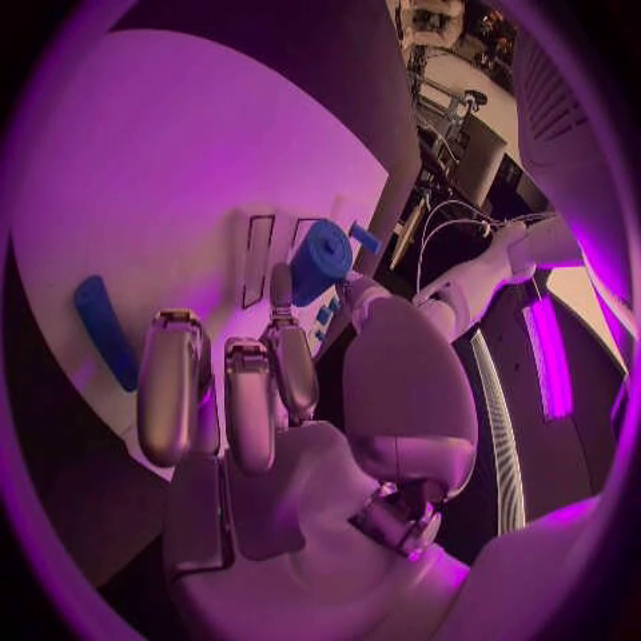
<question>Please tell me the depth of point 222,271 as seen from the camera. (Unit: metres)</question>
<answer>0.104</answer>
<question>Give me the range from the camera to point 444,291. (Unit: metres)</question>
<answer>0.314</answer>
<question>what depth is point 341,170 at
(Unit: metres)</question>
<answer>0.151</answer>
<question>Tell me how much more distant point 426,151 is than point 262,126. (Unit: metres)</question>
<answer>0.382</answer>
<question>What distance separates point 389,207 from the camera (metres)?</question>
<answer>0.377</answer>
